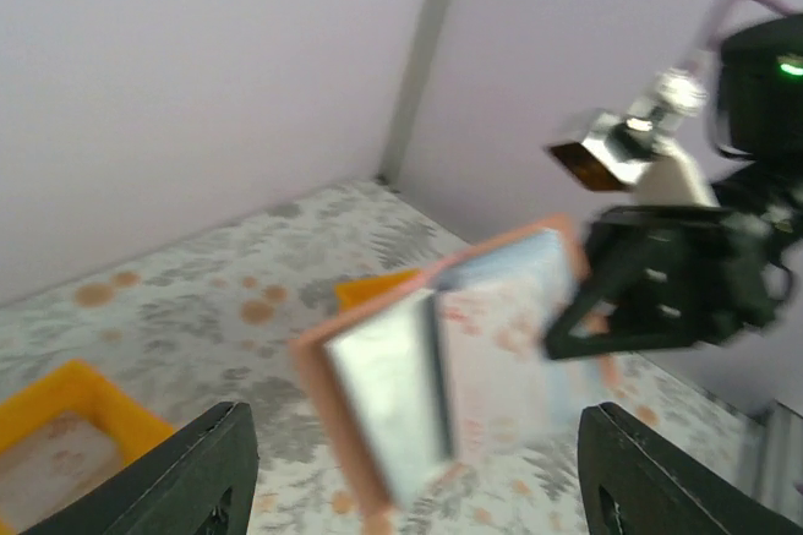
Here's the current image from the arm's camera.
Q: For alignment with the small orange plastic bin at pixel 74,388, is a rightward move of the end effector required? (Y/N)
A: N
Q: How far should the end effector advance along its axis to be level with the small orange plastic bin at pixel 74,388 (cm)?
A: 26.5 centimeters
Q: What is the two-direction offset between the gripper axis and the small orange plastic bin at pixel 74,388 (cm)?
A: 28.2 centimeters to the left, 22.3 centimeters down
